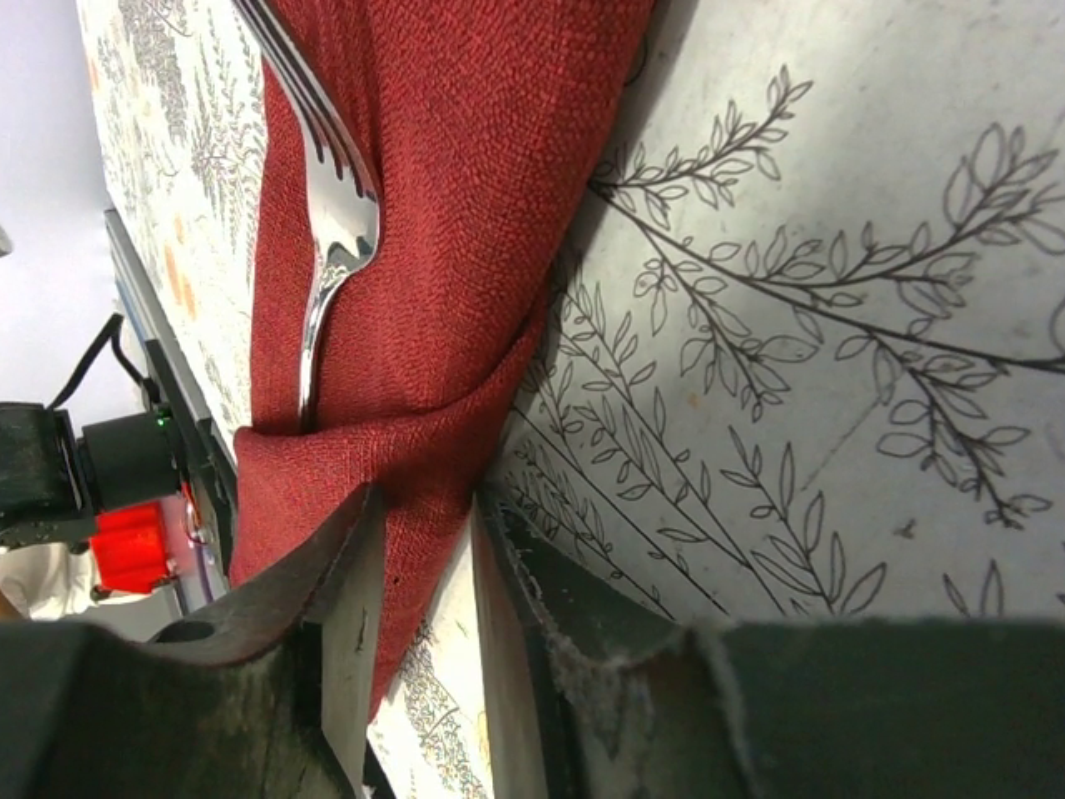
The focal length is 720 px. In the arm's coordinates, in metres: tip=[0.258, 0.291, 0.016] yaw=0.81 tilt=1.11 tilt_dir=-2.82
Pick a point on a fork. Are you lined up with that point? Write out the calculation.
Fork: pixel (343, 195)
Where the gripper would land if lowered vertically: (427, 496)
Offset right in the picture ≈ -0.027 m
Offset up in the picture ≈ 0.057 m
Picture right, in the arm's axes = (cos(yaw), sin(yaw)) = (cos(0.81), sin(0.81)) = (0.689, 0.724)
Picture up, in the arm's axes = (-sin(yaw), cos(yaw)) = (-0.724, 0.689)
Move = offset right × picture right + offset up × picture up = -0.027 × (0.689, 0.724) + 0.057 × (-0.724, 0.689) = (-0.060, 0.020) m
New position = tip + move = (0.258, 0.291) + (-0.060, 0.020) = (0.198, 0.311) m
Length of the move = √((-0.060)² + 0.020²) = 0.063 m
Lined up (within 0.02 m)? 0.063 ≥ 0.02, so no
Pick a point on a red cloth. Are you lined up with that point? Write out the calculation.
Red cloth: pixel (475, 82)
Where the gripper would land if lowered vertically: (427, 496)
Offset right in the picture ≈ 0.024 m
Offset up in the picture ≈ 0.079 m
Picture right, in the arm's axes = (cos(yaw), sin(yaw)) = (cos(0.81), sin(0.81)) = (0.689, 0.724)
Picture up, in the arm's axes = (-sin(yaw), cos(yaw)) = (-0.724, 0.689)
Move = offset right × picture right + offset up × picture up = 0.024 × (0.689, 0.724) + 0.079 × (-0.724, 0.689) = (-0.041, 0.072) m
New position = tip + move = (0.258, 0.291) + (-0.041, 0.072) = (0.217, 0.363) m
Length of the move = √((-0.041)² + 0.072²) = 0.083 m
Lined up (within 0.02 m)? 0.083 ≥ 0.02, so no
